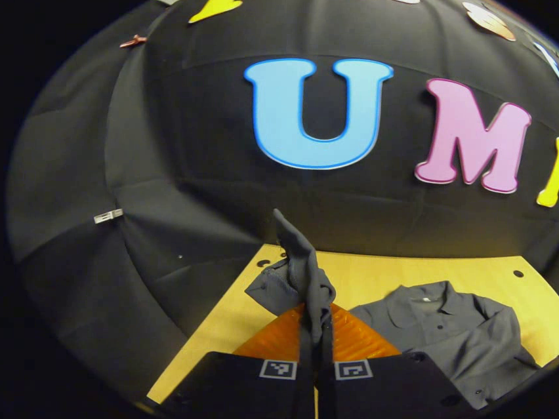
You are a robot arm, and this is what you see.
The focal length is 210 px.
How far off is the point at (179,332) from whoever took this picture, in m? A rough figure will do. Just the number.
0.65
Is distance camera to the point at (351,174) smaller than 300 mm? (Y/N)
N
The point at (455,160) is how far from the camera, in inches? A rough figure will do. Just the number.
15
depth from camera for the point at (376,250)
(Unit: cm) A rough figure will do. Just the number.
59
